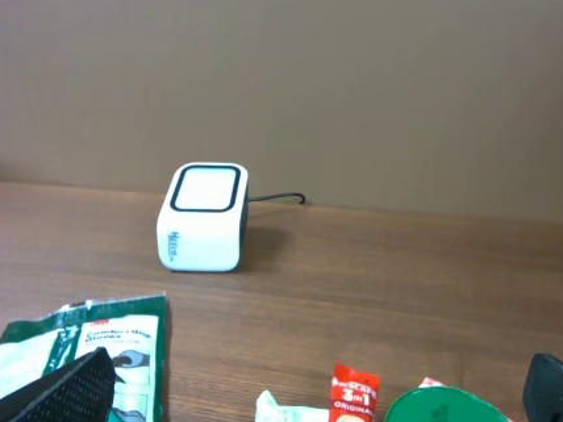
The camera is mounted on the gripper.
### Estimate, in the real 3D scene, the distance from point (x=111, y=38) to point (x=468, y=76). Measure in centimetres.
About 48.0 cm.

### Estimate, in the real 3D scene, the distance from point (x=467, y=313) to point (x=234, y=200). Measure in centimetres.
About 27.0 cm.

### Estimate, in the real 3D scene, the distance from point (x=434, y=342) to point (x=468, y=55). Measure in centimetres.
About 35.2 cm.

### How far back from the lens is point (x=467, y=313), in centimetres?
About 39.6 cm.

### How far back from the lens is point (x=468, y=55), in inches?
About 19.9 in.

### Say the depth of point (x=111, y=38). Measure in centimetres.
About 60.7 cm.

